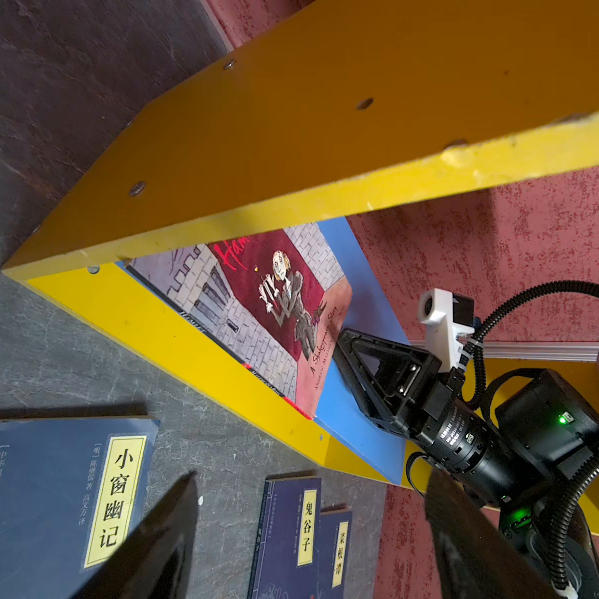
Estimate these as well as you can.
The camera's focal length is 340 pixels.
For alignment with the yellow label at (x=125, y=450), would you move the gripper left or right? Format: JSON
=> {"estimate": "left"}
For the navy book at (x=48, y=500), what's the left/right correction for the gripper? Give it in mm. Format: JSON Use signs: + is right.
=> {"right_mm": -193}
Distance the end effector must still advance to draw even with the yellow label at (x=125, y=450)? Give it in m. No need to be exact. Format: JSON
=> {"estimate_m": 0.15}
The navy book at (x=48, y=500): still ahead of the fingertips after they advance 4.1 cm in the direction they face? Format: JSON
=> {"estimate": true}
